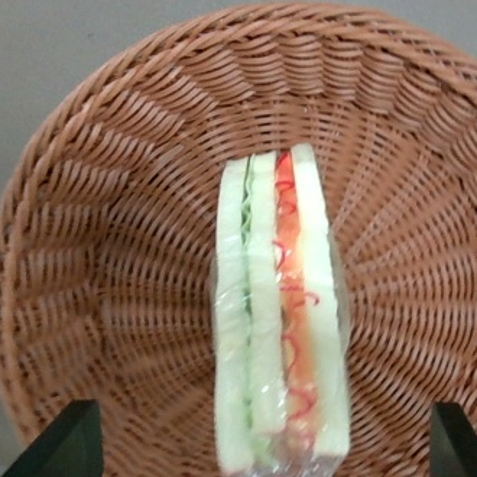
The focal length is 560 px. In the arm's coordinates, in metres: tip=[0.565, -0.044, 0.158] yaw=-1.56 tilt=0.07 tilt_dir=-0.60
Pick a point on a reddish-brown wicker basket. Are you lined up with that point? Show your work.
Reddish-brown wicker basket: pixel (469, 239)
Where the gripper would land: (273, 358)
Offset right in the picture ≈ 0.106 m
Offset up in the picture ≈ 0.032 m
Picture right, in the arm's axes = (cos(yaw), sin(yaw)) = (cos(-1.56), sin(-1.56)) = (0.011, -1.000)
Picture up, in the arm's axes = (-sin(yaw), cos(yaw)) = (1.000, 0.011)
Move = offset right × picture right + offset up × picture up = 0.106 × (0.011, -1.000) + 0.032 × (1.000, 0.011) = (0.033, -0.106) m
Goal = tip + move = (0.565, -0.044) + (0.033, -0.106) = (0.598, -0.150) m
Distance to move = √(0.033² + (-0.106)²) = 0.111 m
Lined up (within 0.02 m)? 0.111 ≥ 0.02, so no
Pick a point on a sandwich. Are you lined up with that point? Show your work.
Sandwich: pixel (279, 318)
Where the gripper would land: (273, 358)
Offset right in the picture ≈ 0.003 m
Offset up in the picture ≈ 0.012 m
Picture right, in the arm's axes = (cos(yaw), sin(yaw)) = (cos(-1.56), sin(-1.56)) = (0.011, -1.000)
Picture up, in the arm's axes = (-sin(yaw), cos(yaw)) = (1.000, 0.011)
Move = offset right × picture right + offset up × picture up = 0.003 × (0.011, -1.000) + 0.012 × (1.000, 0.011) = (0.012, -0.003) m
Goal = tip + move = (0.565, -0.044) + (0.012, -0.003) = (0.577, -0.047) m
Distance to move = √(0.012² + (-0.003)²) = 0.012 m
Lined up (within 0.02 m)? 0.012 < 0.02, so yes
